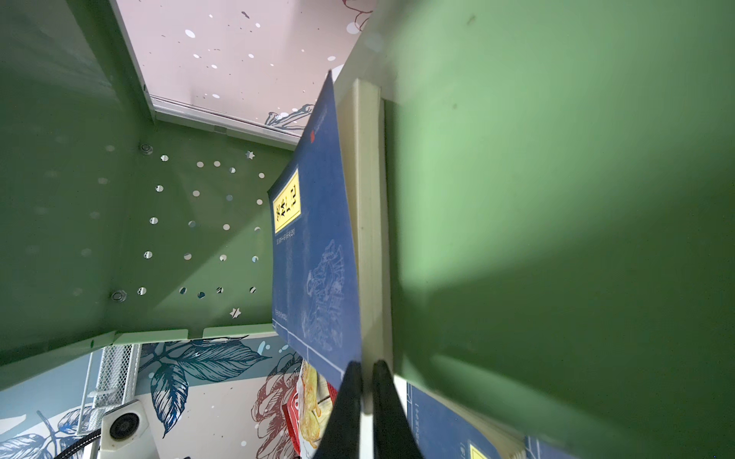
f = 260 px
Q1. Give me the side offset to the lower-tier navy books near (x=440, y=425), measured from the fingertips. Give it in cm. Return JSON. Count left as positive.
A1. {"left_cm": -6.8}

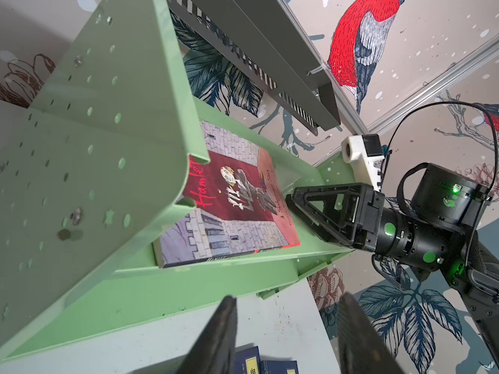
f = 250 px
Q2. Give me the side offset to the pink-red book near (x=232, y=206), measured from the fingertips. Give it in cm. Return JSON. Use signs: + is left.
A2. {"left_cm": 5.0}

